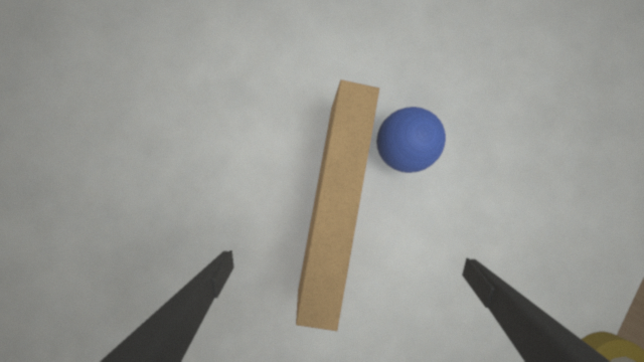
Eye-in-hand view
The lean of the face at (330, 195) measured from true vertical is 90°.
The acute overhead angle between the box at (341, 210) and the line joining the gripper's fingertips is 81°.
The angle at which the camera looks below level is 85°.
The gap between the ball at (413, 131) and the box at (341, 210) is 1.6 cm.
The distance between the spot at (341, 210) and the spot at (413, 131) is 9.7 cm.
